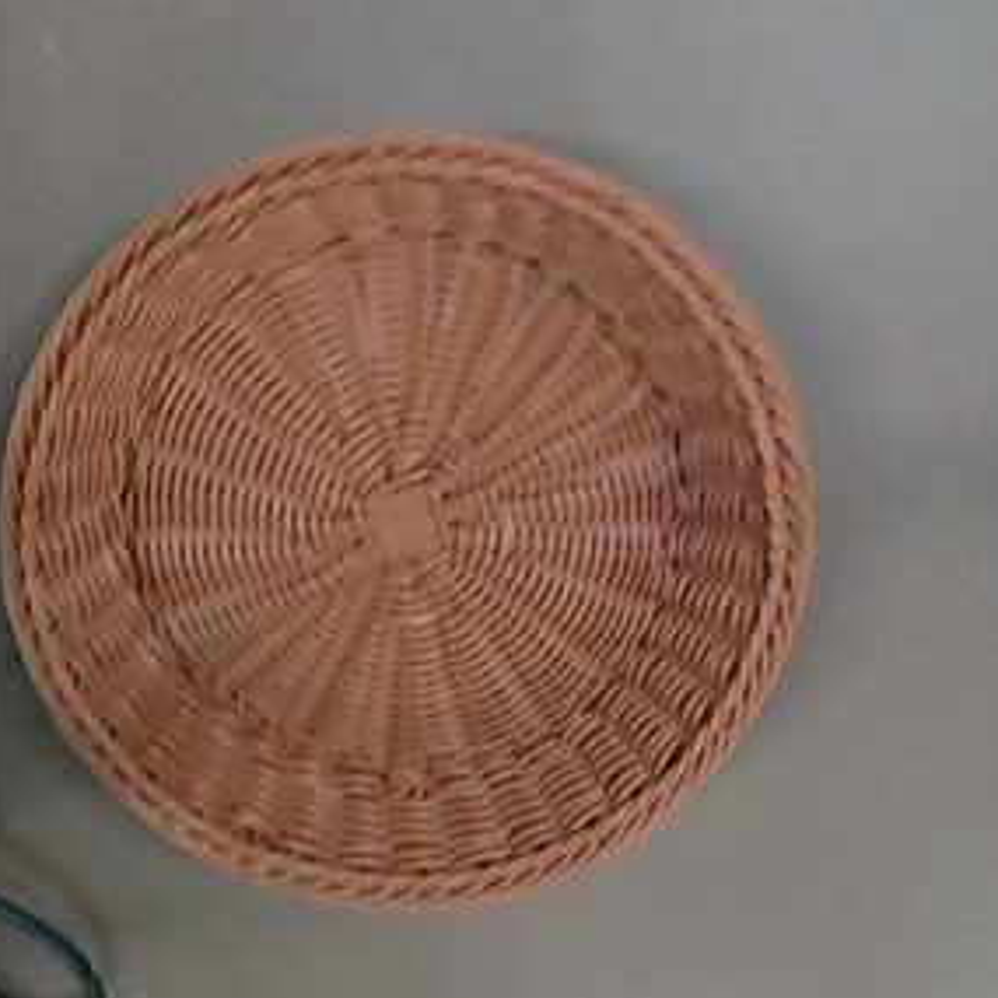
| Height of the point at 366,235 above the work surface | 2.0 cm |
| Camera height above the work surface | 52.6 cm |
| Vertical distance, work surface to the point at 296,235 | 2.9 cm |
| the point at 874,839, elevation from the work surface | 0.0 cm |
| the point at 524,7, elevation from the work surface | 0.0 cm |
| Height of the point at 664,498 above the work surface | 1.6 cm |
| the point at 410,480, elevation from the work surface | 1.6 cm |
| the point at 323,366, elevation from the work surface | 1.5 cm |
